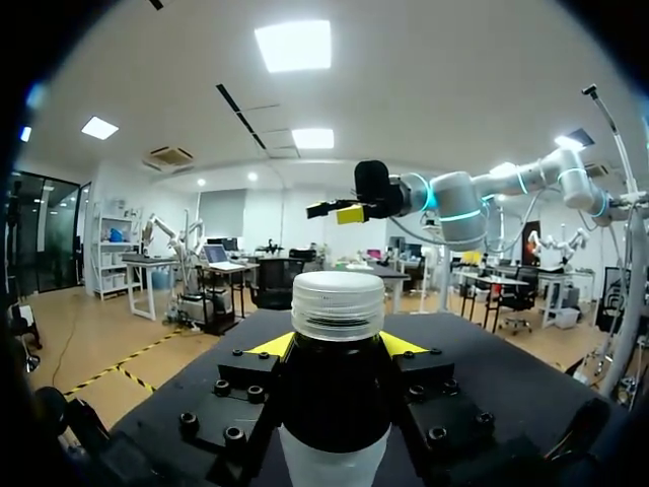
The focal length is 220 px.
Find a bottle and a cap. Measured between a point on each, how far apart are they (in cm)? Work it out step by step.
Bottle: pixel (334, 405), depth ≈ 8.2 cm
Cap: pixel (338, 303), depth ≈ 8.4 cm
Difference in the image plane ≈ 5.2 cm
Depth difference = 8.4 − 8.2 = 0.2 cm
Straight-line distance = √(difference in the image plane² + depth difference²) = √(5.2² + 0.2²) = 5.2 cm
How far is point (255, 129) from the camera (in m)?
2.168
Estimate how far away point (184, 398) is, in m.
0.200
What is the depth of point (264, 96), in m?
1.592
